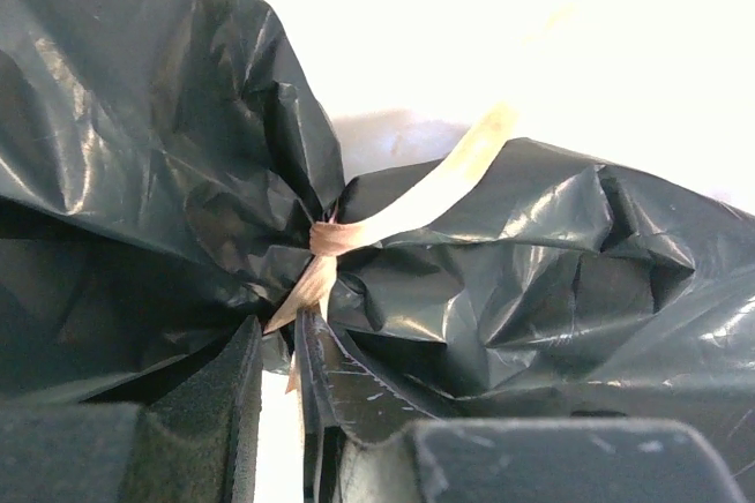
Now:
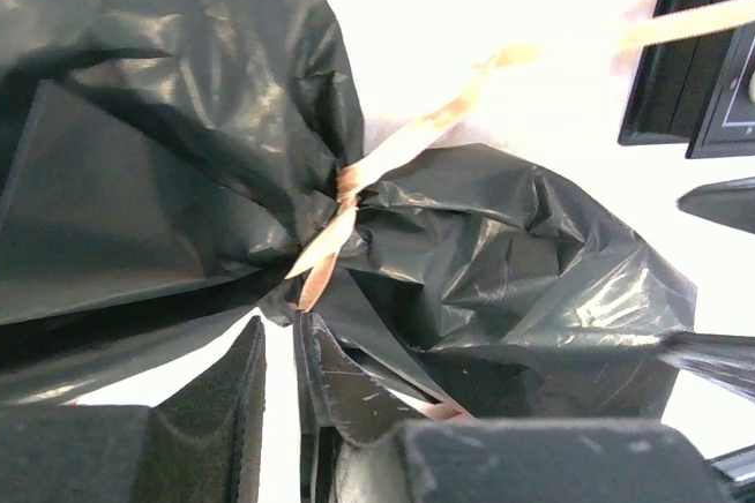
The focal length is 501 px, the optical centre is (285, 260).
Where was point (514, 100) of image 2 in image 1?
[577, 62]
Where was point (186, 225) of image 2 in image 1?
[97, 330]
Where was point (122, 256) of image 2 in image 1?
out of view
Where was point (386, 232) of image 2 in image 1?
[385, 279]
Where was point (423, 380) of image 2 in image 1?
hidden
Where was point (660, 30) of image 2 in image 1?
out of view
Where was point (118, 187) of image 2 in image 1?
out of view
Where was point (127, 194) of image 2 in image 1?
out of view
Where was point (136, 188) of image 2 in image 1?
out of view
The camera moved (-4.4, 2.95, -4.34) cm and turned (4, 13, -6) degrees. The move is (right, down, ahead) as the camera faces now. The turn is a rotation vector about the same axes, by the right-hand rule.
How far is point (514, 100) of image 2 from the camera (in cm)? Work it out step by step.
Same point in image 1: (577, 62)
Lens distortion: small
Without the rotation = (577, 62) rotated by (-4, -13, 6) degrees = (451, 141)
Parallax in x = 451 - 514 = -63 px
Pixels from centre = 451 - 285 = 166 px
Depth = (focal length * move right - pixels from centre * move ahead) / parallax = (501 * (-4.4) - 166 * (-4.34)) / (-63) = (-2204.4 - (-720.44)) / (-63) = -1483.96 / (-63) = 23.6 cm
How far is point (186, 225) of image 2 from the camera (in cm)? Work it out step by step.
Same point in image 1: (97, 330)
Lens distortion: small
Without the rotation = (97, 330) rotated by (-4, -13, 6) degrees = (-60, 348)
Parallax in x = -60 - 186 = -246 px
Pixels from centre = -60 - 285 = -345 px
Depth = (focal length * move right - pixels from centre * move ahead) / parallax = (501 * (-4.4) - (-345) * (-4.34)) / (-246) = (-2204.4 - 1497.3) / (-246) = -3701.7 / (-246) = 15.0 cm
